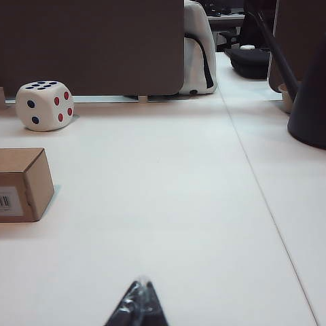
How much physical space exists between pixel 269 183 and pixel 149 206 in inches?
6.76

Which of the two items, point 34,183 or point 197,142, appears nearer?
point 34,183

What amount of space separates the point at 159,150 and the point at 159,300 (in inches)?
11.65

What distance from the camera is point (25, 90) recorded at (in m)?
0.591

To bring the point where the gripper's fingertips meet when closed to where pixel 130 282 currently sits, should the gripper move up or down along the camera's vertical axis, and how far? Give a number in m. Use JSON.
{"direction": "down", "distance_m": 0.073}

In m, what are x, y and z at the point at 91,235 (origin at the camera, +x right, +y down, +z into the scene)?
(-0.079, 0.081, 0.345)

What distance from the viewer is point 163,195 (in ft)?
1.338

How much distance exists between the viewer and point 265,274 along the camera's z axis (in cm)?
28.9

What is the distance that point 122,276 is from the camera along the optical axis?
293mm

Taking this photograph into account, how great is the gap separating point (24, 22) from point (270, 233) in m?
0.660

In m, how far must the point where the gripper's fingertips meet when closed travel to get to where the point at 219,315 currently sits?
0.188

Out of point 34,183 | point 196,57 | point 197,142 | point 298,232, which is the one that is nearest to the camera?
point 298,232

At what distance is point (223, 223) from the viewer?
1.167 feet

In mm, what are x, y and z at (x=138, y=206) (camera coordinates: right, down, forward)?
(-30, 54, 390)

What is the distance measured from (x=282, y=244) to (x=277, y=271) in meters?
0.041

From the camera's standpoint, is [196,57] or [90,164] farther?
[196,57]

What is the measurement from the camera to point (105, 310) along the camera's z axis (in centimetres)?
26.2

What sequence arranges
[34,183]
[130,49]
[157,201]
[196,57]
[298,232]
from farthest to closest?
[196,57] → [130,49] → [157,201] → [34,183] → [298,232]

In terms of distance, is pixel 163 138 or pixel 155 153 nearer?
pixel 155 153

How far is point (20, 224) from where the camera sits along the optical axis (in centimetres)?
36.8

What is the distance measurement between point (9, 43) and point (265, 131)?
0.589 meters

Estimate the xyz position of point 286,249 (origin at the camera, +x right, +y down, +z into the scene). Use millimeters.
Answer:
(127, 89, 316)

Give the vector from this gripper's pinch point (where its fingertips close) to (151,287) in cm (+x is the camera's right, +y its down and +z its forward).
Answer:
(-0.4, 7.6, 18.4)

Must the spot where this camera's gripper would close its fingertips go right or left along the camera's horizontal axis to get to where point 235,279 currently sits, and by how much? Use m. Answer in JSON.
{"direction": "right", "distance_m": 0.074}

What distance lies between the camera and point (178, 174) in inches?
17.99

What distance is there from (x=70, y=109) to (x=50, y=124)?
0.060 m

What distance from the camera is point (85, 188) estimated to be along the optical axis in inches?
16.97
